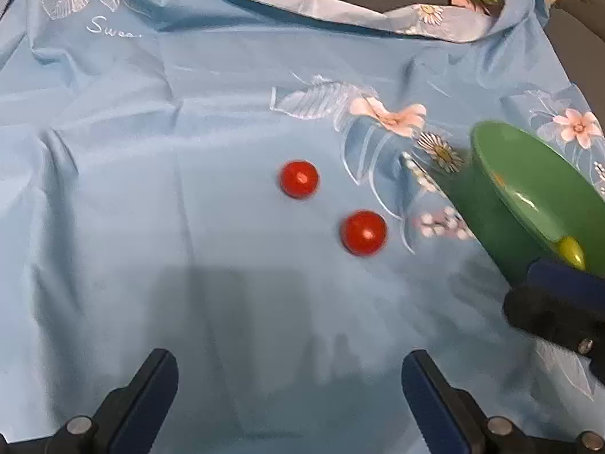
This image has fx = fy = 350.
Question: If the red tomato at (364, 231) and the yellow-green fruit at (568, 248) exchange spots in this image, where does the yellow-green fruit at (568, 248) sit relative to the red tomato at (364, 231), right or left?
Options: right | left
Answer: left

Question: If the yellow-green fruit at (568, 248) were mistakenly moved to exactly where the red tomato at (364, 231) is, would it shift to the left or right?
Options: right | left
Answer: left

